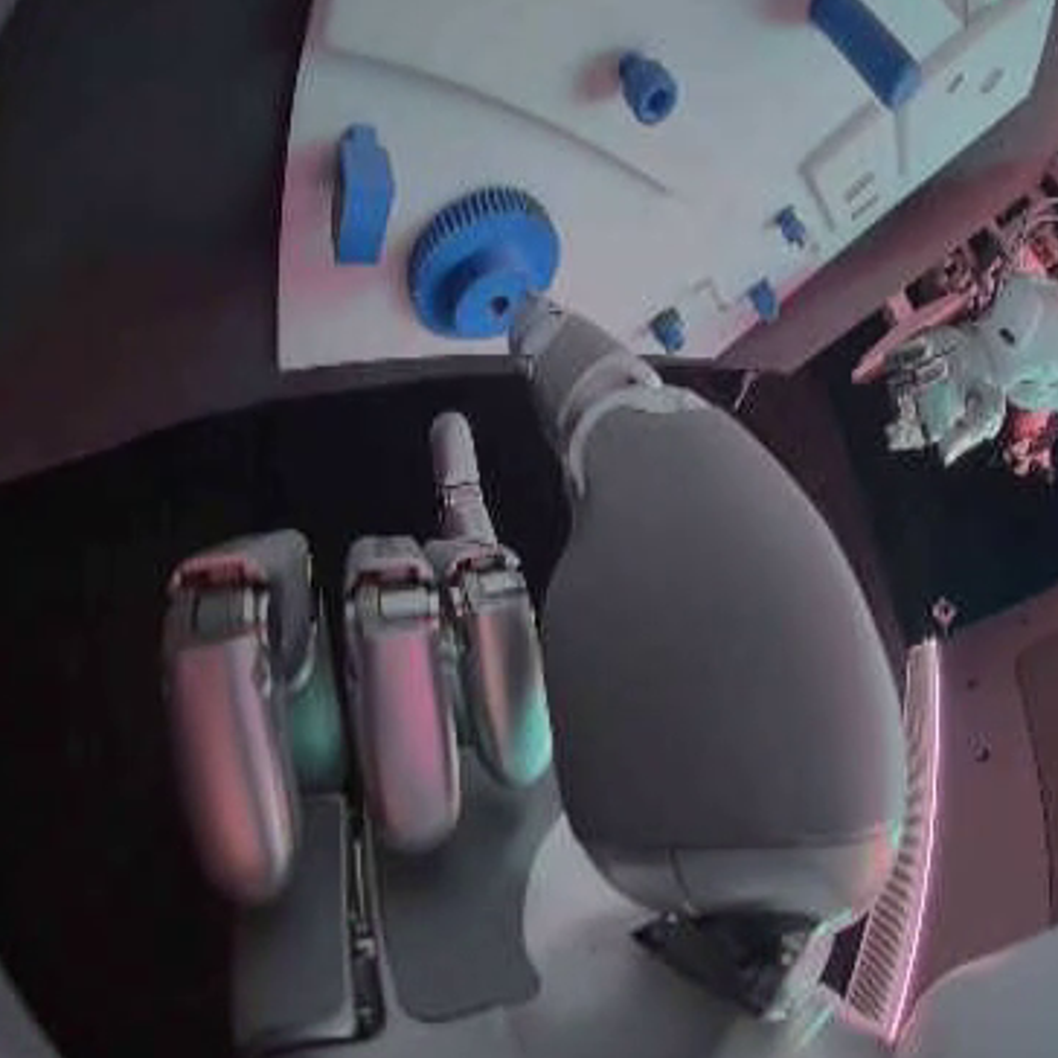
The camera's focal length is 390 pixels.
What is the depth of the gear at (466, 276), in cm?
13.2
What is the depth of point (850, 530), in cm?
161.2
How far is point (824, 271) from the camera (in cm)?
30.4
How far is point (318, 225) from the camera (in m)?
0.097
